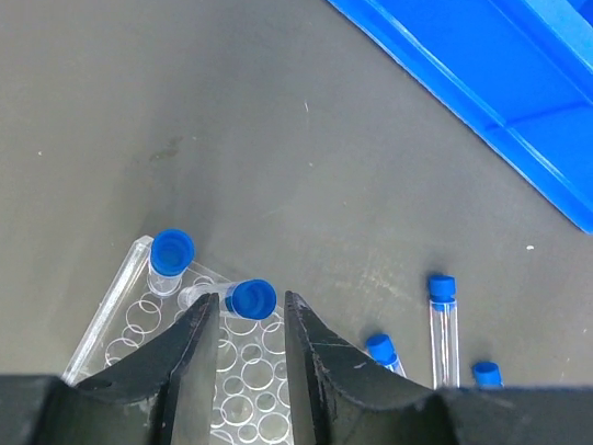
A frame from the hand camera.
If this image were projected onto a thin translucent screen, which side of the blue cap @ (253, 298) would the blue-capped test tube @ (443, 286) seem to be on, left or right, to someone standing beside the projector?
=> right
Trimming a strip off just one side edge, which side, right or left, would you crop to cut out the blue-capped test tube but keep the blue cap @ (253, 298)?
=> right
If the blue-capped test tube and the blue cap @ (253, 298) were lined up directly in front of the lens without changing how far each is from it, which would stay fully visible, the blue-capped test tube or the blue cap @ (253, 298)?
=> the blue cap
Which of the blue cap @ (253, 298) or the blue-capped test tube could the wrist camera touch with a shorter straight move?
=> the blue cap
